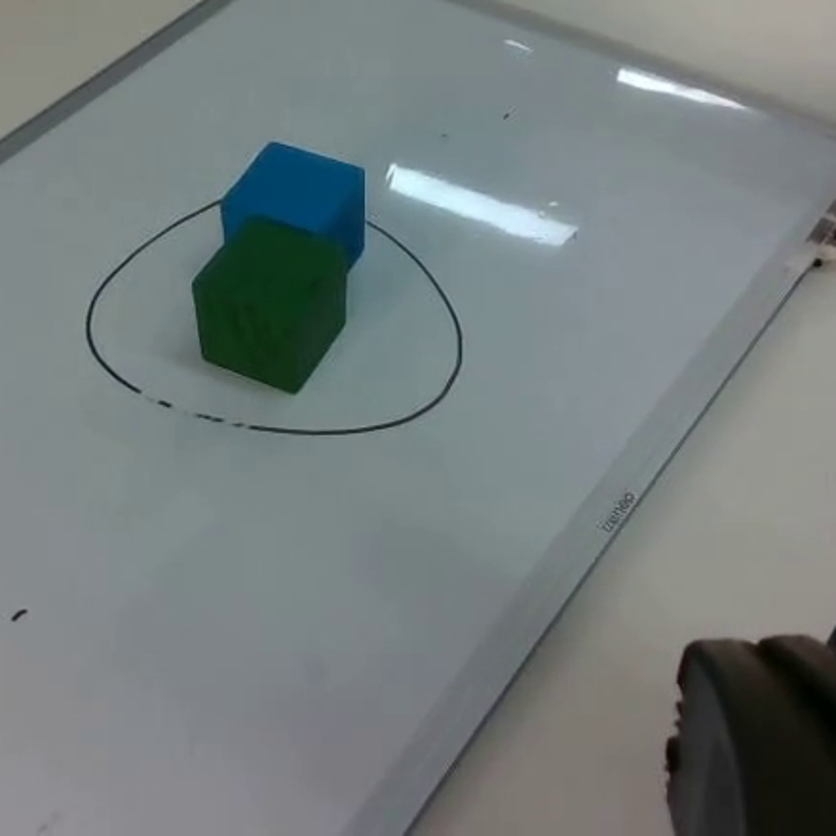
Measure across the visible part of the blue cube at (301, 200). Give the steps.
Actual size ≈ 6.2 cm
Opposite edges: (232, 187), (363, 213)
Size in pixels = √((363 - 232)² + (213 - 187)²) = 134 px
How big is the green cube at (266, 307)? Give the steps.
Actual size ≈ 6.6 cm
Opposite edges: (242, 373), (295, 231)
Size in pixels = √((295 - 242)² + (373 - 231)²) = 152 px
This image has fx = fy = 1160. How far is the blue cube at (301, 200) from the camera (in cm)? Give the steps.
Distance from the camera = focal length · actual size / size in pixels = 1160 · 6.2 / 134 = 53.7 cm
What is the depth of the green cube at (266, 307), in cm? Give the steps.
Distance from the camera = focal length · actual size / size in pixels = 1160 · 6.6 / 152 = 50.4 cm
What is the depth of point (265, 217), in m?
0.506
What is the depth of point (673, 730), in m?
0.405
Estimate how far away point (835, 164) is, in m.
0.598
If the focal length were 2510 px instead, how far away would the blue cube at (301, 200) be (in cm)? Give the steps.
Distance from the camera = focal length · actual size / size in pixels = 2510 · 6.2 / 134 = 116.1 cm
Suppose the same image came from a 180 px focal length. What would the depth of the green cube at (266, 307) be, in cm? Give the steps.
Distance from the camera = focal length · actual size / size in pixels = 180 · 6.6 / 152 = 7.8 cm
